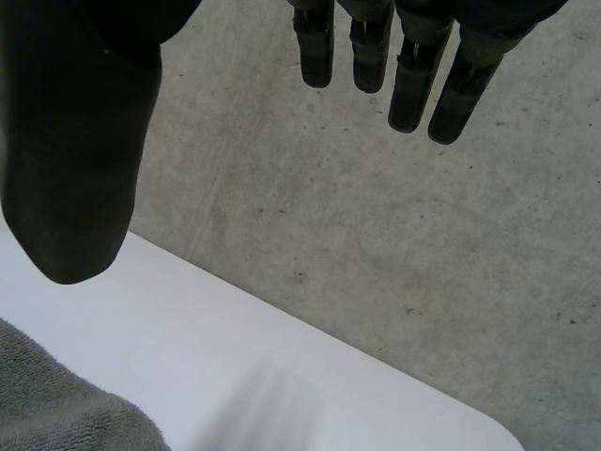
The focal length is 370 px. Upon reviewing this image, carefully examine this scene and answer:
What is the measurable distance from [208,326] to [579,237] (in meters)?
0.588

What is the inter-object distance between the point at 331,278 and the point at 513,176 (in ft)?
1.109

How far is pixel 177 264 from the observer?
2.246ft

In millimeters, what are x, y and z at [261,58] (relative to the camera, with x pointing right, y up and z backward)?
(-62, 283, -638)

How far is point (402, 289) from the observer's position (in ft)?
2.090

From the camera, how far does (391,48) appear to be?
0.592 m

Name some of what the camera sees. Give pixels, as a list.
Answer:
- towel (56,409)

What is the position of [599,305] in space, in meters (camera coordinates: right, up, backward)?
(0.475, -0.131, -0.576)

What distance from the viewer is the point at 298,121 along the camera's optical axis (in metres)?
0.639

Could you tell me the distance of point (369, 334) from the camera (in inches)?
25.93

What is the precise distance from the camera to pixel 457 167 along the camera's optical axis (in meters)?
0.595

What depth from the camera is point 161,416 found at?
389 mm

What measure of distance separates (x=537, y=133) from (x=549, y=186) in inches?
3.30

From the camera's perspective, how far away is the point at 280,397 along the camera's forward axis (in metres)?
0.482

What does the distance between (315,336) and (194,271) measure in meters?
0.252
